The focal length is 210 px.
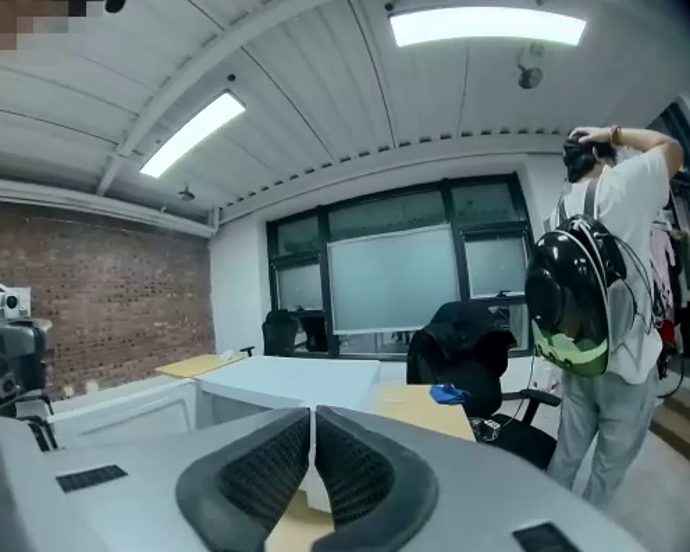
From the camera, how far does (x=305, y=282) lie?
3.088 metres

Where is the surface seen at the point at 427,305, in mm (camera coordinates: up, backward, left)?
(-349, -2605, -1048)

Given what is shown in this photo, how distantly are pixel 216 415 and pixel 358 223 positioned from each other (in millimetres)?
2843

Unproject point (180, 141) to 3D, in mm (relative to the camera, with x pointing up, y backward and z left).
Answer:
(1106, -1225, 1211)

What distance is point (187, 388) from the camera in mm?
393

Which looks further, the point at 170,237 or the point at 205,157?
the point at 170,237

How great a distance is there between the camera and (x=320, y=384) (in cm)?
41.8

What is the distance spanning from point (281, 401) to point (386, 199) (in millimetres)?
2945

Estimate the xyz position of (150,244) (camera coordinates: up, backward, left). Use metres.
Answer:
(0.567, -2.303, 2.744)

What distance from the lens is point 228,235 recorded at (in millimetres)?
3207

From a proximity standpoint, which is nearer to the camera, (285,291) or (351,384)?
(351,384)

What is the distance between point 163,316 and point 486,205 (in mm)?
4649

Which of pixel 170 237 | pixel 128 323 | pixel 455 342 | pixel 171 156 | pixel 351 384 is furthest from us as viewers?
pixel 170 237

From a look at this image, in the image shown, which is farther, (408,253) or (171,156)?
(408,253)

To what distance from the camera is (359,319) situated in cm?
282.1

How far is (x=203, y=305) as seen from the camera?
3.058 m

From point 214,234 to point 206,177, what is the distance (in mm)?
1131

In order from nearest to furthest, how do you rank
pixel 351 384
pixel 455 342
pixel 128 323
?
pixel 351 384 < pixel 455 342 < pixel 128 323

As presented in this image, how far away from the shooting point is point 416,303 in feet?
8.680

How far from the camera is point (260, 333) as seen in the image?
9.438ft

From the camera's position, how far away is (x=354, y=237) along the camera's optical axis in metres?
2.985

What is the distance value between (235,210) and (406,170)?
2547mm

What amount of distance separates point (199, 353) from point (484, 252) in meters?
4.403
